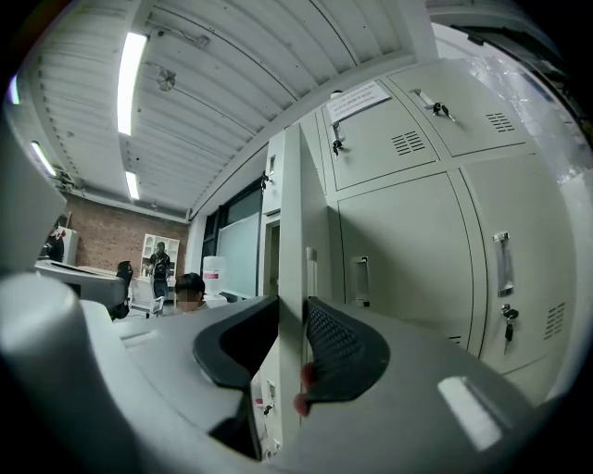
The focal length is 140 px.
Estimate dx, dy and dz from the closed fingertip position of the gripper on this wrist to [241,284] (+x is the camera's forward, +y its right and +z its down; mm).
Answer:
(1834, -813, 708)

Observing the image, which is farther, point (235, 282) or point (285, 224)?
point (235, 282)

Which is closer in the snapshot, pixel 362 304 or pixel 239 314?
pixel 239 314

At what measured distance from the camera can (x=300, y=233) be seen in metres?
0.113

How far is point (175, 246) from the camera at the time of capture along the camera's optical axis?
3470mm

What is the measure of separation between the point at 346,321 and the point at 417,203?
288mm

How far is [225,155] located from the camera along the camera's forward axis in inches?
77.13

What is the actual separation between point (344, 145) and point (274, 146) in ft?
1.195

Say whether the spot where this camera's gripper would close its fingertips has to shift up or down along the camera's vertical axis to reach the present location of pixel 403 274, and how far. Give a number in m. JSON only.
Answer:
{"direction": "down", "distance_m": 0.025}

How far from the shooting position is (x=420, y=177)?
226 mm

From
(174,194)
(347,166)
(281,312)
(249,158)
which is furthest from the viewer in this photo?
(174,194)

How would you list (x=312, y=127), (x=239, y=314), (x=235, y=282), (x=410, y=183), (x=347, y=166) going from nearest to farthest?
1. (x=239, y=314)
2. (x=410, y=183)
3. (x=347, y=166)
4. (x=312, y=127)
5. (x=235, y=282)

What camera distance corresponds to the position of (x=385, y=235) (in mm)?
261

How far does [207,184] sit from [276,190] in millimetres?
2970

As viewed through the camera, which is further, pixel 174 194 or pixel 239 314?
pixel 174 194

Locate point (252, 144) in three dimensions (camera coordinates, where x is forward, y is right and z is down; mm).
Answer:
(1708, -609, -1234)

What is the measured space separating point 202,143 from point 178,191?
183.0 cm

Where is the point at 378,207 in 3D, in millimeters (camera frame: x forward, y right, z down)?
(280, 180, -57)

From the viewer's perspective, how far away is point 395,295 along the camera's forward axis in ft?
0.742

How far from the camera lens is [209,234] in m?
3.283

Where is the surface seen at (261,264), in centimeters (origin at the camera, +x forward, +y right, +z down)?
(49.8, -12.7, 11.2)

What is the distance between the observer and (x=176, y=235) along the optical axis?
11.739 ft

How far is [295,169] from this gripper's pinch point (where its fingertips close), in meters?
0.114

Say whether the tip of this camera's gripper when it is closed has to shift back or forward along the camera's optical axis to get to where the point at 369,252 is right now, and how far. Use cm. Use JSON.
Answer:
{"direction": "forward", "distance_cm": 17.1}

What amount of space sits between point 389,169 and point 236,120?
76.95 inches

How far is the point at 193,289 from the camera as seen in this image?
737 mm

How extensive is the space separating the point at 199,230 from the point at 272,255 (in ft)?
12.376
